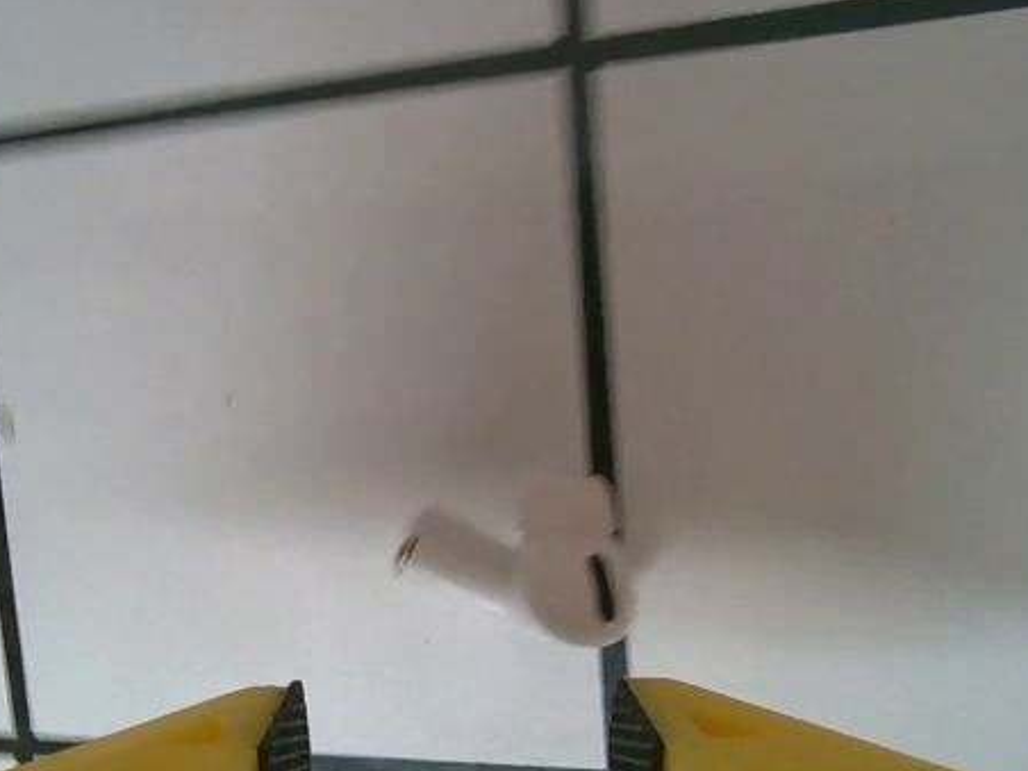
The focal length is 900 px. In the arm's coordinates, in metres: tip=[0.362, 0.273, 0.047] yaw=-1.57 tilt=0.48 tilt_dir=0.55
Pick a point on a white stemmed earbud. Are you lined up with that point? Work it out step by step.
White stemmed earbud: pixel (549, 560)
Going straight down, the gripper lands at: (521, 627)
Error right in the picture ~ 0.004 m
Error up in the picture ~ 0.010 m
Picture right, in the arm's axes = (cos(yaw), sin(yaw)) = (cos(-1.57), sin(-1.57)) = (0.001, -1.000)
Picture up, in the arm's axes = (-sin(yaw), cos(yaw)) = (1.000, 0.001)
Move = error right * picture right + error up * picture up = 0.004 * (0.001, -1.000) + 0.010 * (1.000, 0.001) = (0.010, -0.004) m
Goal = tip + move = (0.362, 0.273) + (0.010, -0.004) = (0.372, 0.269) m
Distance to move = sqrt(0.010**2 + (-0.004)**2) = 0.011 m
Lined up (within 0.02 m)? 0.011 < 0.02, so yes
